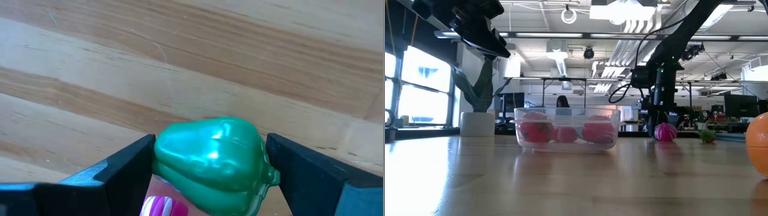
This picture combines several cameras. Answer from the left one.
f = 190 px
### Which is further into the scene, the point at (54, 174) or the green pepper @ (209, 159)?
The point at (54, 174)

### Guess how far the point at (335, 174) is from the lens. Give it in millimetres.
63 millimetres

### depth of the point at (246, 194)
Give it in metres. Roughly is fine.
0.08 metres

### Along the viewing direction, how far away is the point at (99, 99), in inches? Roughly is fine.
4 inches

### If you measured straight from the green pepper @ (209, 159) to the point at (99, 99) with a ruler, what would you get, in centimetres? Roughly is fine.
7 centimetres

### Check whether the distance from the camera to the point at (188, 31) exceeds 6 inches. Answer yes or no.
No

